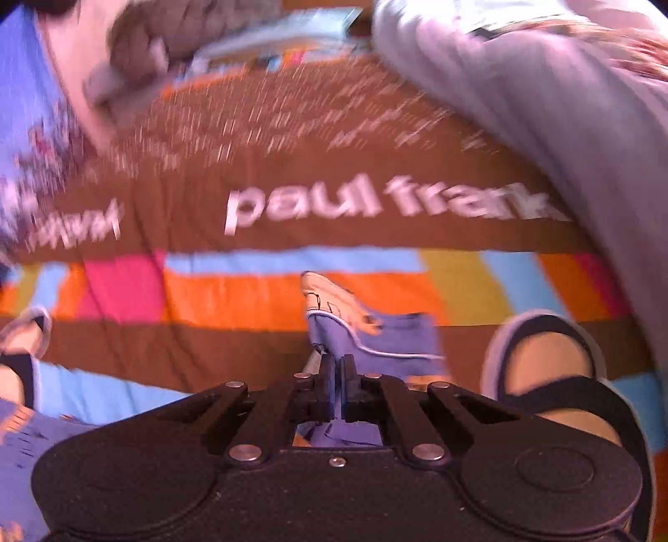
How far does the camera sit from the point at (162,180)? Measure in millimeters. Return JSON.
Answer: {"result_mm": 413}
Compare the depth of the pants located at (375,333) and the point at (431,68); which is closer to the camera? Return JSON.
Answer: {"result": "pants located at (375,333)"}
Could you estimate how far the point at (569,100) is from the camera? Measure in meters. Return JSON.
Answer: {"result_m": 0.231}
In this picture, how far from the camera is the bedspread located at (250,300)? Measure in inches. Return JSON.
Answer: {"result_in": 10.7}
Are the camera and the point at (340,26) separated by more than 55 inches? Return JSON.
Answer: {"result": false}
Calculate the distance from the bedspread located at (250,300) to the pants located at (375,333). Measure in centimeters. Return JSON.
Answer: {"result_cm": 11.6}
